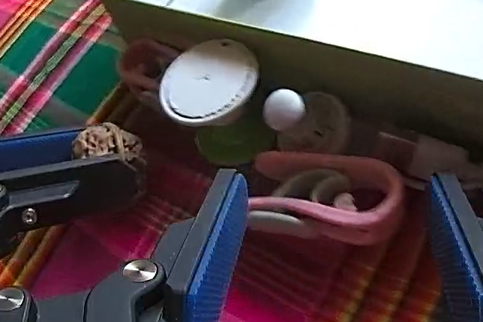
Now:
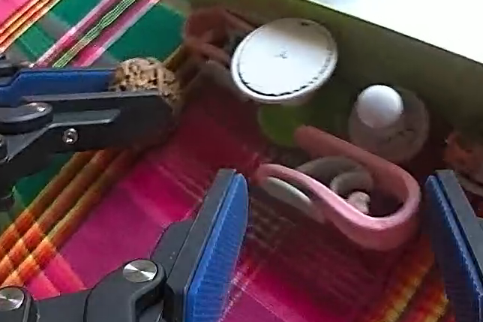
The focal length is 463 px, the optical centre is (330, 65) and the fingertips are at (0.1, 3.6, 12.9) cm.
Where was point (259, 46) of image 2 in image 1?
[183, 70]
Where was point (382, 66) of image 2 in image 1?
[303, 76]
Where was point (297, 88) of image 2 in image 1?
[221, 107]
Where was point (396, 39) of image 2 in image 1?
[317, 49]
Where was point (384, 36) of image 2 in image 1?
[306, 47]
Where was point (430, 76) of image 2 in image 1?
[352, 80]
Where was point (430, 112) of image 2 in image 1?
[350, 112]
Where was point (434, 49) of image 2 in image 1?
[355, 54]
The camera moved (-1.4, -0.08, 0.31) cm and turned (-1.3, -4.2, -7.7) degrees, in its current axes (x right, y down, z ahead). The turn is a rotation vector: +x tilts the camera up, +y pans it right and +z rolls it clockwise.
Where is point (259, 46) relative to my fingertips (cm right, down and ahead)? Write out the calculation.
Same point in image 1: (183, 70)
Lens distortion: too large to triangulate
Depth by eye ≈ 14.8 cm
Right of the camera = (x − centre x) × depth ÷ focal length = (259 − 330) × 14.8 ÷ 463 = -2.3 cm
Down from the camera = (y − centre y) × depth ÷ focal length = (46 − 65) × 14.8 ÷ 463 = -0.6 cm
From the fingertips = (right, down, depth) − fingertips = (-2.3, -0.6, 14.8) − (0.1, 3.6, 12.9) = (-2.4, -4.2, 1.9) cm
Between the fingers? no
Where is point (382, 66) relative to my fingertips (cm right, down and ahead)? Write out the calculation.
Same point in image 1: (303, 76)
Lens distortion: small
Corrected for the turn = (303, 76) rotated by (1.3, 4.2, 7.7) degrees = (336, 64)
Disparity in x = 336 − 382 = -46 px
Pixels from centre = 336 − 330 = 6 px
Depth = (focal length × move right − pixels from centre × move ahead) ÷ disparity = (463 × (-1.4) − 6 × 0.31) ÷ (-46) = (-648.2 − 1.86) ÷ (-46) = -650.06 ÷ (-46) = 14.1 cm
Right of the camera = (x − centre x) × depth ÷ focal length = (382 − 330) × 14.1 ÷ 463 = 1.6 cm
Down from the camera = (y − centre y) × depth ÷ focal length = (66 − 65) × 14.1 ÷ 463 = 0.0 cm
From the fingertips = (right, down, depth) − fingertips = (1.6, 0.0, 14.1) − (0.1, 3.6, 12.9) = (1.5, -3.6, 1.2) cm
Between the fingers? no
